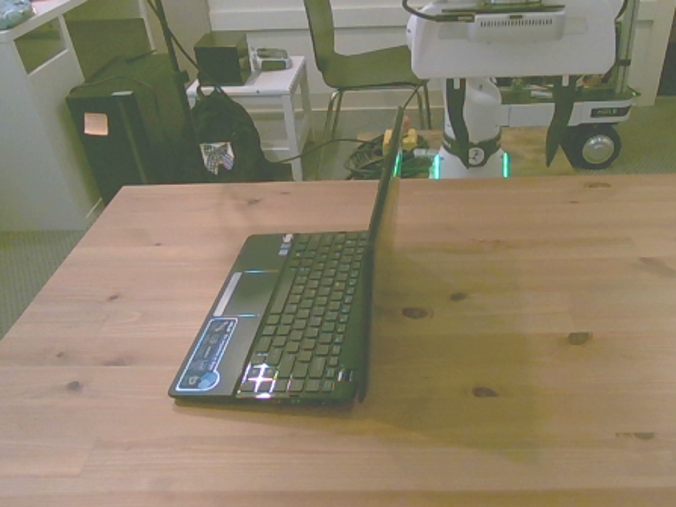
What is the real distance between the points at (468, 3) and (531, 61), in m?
0.084
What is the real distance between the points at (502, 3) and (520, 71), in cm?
6.9
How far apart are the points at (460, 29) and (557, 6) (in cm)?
9.1
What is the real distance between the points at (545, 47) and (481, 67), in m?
0.062
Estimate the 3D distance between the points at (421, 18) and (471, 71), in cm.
7.1
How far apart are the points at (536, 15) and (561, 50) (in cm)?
4.1
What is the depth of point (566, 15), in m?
0.558
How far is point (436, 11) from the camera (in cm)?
56.3
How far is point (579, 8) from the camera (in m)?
0.551
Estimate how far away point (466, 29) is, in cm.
57.5
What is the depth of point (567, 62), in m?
0.573
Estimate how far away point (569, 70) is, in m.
0.576
